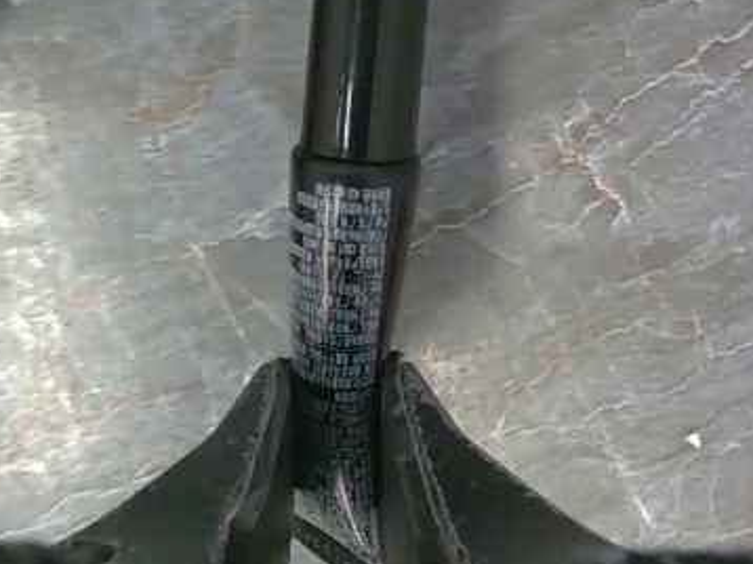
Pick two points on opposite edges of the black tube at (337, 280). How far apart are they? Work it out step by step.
Actual size: about 1.5 cm
Endpoints: (293, 277), (400, 286)
Size in the image = sqrt((400 - 293)^2 + (286 - 277)^2) = 107 px
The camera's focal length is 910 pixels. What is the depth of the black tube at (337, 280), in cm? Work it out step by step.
Depth = focal length * actual size / size in the image = 910 * 1.5 / 107 = 12.8 cm
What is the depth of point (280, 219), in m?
0.162
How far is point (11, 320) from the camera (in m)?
0.169
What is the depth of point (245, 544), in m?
0.076
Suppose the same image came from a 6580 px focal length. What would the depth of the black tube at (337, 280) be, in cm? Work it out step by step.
Depth = focal length * actual size / size in the image = 6580 * 1.5 / 107 = 92.2 cm
